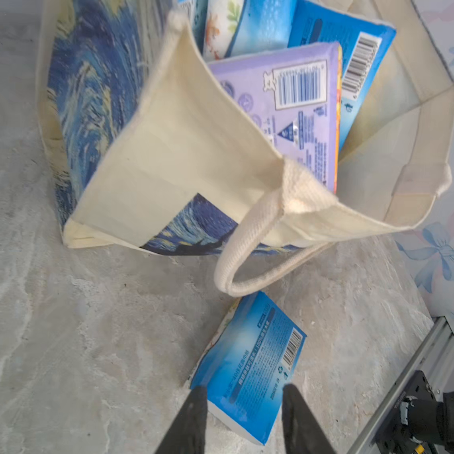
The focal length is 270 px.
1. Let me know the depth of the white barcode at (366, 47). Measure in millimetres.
Approximately 239 mm.
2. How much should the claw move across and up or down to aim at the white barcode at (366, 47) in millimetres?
Approximately 108 mm to the right and 127 mm up.
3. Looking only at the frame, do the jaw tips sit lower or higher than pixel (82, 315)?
In the frame, the jaw tips appear lower than pixel (82, 315).
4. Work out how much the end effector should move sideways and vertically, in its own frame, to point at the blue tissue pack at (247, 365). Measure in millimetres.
In gripper coordinates, pointing the fingers straight at the blue tissue pack at (247, 365) calls for a shift of 2 mm to the right and 154 mm down.
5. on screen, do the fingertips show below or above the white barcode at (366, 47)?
In the picture, the fingertips are below the white barcode at (366, 47).
